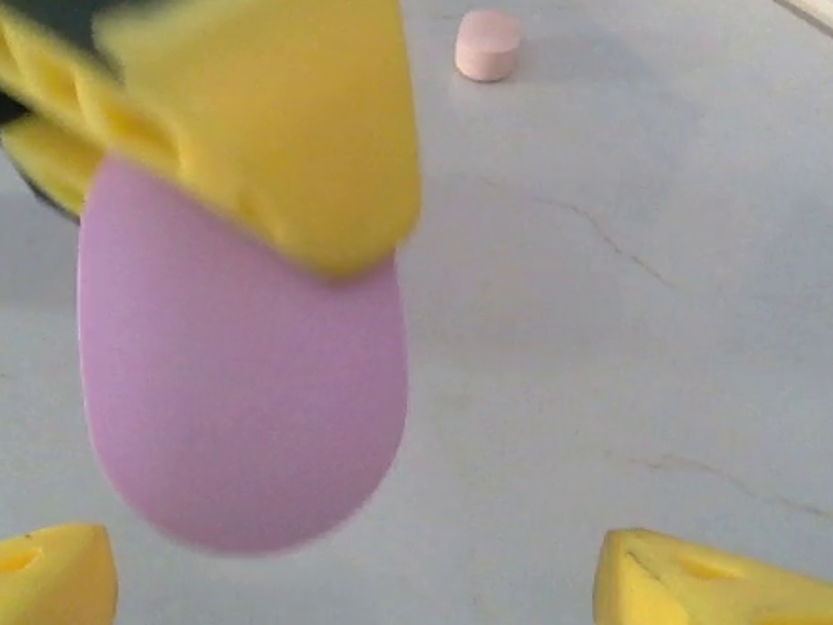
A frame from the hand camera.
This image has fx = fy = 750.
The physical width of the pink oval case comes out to 41 mm.
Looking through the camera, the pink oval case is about 89 mm away.
